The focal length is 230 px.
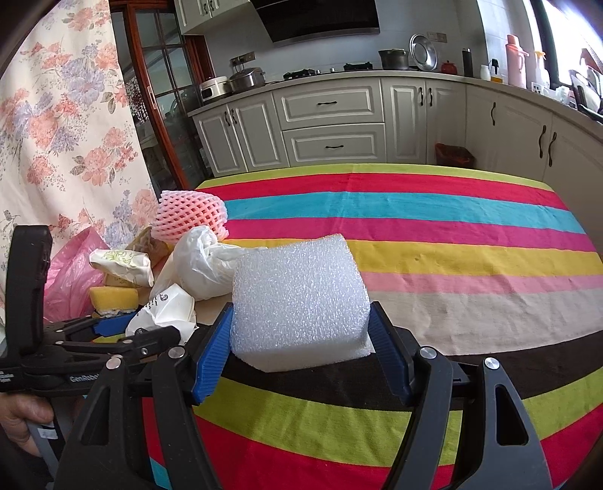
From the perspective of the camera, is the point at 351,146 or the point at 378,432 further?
the point at 351,146

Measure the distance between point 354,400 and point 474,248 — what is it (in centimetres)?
20.1

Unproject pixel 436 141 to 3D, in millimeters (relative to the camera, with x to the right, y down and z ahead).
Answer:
(918, -733, 1276)

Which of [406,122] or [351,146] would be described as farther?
[351,146]

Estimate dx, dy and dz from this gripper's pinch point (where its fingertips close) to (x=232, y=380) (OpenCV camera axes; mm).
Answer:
(-59, 72, 34)

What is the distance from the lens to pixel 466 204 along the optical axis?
0.866ft

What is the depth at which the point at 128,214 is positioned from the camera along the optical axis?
0.553 m

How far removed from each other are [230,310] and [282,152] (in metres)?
1.751

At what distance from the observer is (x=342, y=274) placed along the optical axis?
11.0 cm

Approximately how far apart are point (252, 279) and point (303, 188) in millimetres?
280

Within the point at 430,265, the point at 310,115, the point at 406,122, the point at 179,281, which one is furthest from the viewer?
the point at 310,115

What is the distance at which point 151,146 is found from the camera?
5.153 ft

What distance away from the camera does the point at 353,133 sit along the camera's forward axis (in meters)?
1.431

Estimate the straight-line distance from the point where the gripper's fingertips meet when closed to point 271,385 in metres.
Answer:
0.078

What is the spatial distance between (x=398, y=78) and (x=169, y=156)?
5.989 feet

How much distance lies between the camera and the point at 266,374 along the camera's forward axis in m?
0.164

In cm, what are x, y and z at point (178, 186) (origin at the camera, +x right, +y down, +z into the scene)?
(-111.1, -55.9, 182.7)

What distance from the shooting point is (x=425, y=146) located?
4.357 feet

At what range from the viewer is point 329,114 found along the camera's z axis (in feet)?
4.522

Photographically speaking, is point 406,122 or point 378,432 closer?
point 378,432

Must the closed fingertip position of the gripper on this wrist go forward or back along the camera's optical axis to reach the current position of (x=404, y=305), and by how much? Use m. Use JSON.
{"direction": "forward", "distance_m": 0.054}

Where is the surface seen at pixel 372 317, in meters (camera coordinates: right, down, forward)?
(0.031, 0.030, 0.096)

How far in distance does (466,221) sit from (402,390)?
26.3 cm

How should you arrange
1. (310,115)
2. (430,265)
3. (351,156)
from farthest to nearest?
(351,156) → (310,115) → (430,265)

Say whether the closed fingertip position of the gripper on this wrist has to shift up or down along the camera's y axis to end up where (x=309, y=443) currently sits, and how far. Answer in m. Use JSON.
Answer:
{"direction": "down", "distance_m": 0.096}

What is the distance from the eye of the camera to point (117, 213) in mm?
517

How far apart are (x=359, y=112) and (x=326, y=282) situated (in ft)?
5.113
